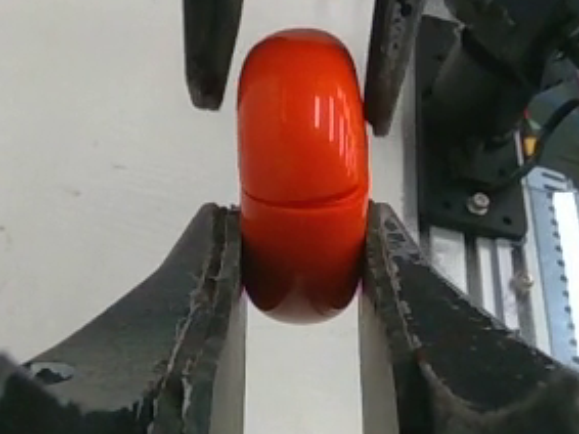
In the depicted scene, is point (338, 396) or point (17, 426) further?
point (338, 396)

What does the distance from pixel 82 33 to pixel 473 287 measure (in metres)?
0.287

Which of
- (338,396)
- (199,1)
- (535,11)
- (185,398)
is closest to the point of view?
(185,398)

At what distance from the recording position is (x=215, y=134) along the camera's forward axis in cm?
48.2

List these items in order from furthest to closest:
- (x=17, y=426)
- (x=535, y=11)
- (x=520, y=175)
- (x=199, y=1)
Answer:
(x=520, y=175) → (x=535, y=11) → (x=199, y=1) → (x=17, y=426)

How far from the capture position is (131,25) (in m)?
0.519

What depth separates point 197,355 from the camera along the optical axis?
0.271 feet

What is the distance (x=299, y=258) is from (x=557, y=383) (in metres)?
0.087

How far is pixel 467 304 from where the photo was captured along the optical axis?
98mm

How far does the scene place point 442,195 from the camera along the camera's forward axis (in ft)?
1.623

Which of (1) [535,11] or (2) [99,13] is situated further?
(2) [99,13]

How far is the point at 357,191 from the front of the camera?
0.122 meters

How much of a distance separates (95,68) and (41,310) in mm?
168

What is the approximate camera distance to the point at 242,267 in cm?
12.4

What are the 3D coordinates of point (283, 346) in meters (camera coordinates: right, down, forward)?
(-0.003, 0.064, 0.410)

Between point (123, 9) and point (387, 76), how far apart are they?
43.3 centimetres

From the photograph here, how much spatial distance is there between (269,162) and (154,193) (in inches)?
13.14

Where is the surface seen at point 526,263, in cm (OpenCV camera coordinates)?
(14.4, 2.7, 48.9)

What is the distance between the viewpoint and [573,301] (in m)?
0.478

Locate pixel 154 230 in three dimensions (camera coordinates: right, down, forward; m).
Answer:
(-0.071, 0.006, 0.431)

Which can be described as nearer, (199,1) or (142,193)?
(199,1)

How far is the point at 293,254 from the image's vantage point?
0.402 feet
